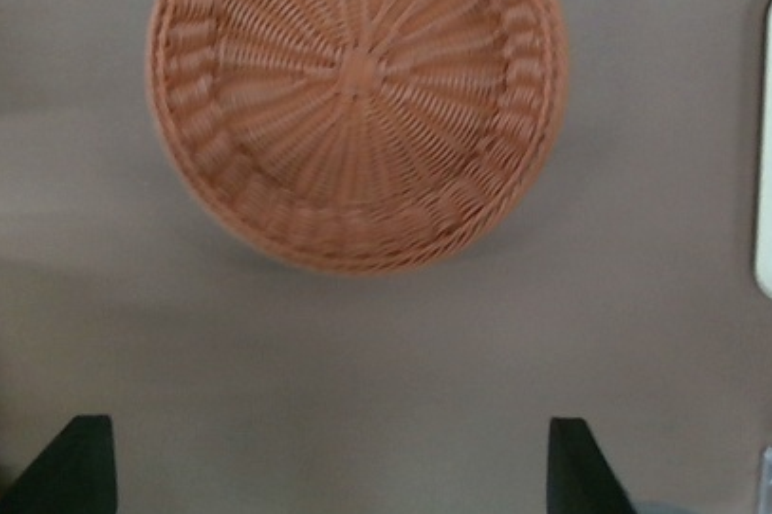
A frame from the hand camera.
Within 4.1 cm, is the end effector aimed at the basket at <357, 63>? No
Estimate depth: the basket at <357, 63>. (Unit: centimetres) 55
